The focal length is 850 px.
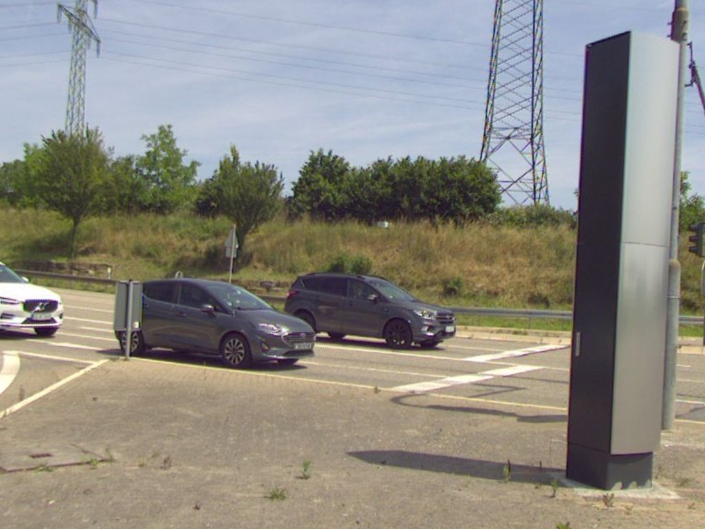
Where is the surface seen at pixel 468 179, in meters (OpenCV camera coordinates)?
(6.16, -4.38, 46.69)

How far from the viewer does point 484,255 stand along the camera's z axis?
42.9 m

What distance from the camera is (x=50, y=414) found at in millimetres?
7962

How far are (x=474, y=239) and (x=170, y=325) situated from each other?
3026 cm

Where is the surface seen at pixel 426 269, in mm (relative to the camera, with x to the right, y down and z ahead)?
(3608, 237, 42903)

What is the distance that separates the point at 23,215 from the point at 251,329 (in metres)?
48.0

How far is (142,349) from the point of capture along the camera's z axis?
614 inches

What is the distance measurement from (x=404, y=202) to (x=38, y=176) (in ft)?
72.2

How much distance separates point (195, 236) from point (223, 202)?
5.54 m

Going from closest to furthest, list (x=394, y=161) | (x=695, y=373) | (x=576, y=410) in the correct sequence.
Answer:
(x=576, y=410) → (x=695, y=373) → (x=394, y=161)

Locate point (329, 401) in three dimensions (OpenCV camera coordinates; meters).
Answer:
(-0.27, 1.46, 9.41)

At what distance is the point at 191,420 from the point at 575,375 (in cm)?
362

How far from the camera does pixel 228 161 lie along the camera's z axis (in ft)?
152

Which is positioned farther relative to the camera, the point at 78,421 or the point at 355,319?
the point at 355,319

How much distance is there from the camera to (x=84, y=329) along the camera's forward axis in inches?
817

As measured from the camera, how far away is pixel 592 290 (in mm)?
6073

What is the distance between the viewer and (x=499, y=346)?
2100 centimetres

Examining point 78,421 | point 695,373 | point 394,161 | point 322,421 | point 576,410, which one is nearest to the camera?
point 576,410

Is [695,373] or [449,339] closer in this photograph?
[695,373]

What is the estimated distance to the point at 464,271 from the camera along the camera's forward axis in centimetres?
4137

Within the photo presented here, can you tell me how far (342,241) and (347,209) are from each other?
9.35 ft

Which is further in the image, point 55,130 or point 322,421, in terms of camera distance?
point 55,130

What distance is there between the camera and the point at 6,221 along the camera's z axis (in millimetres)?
57437
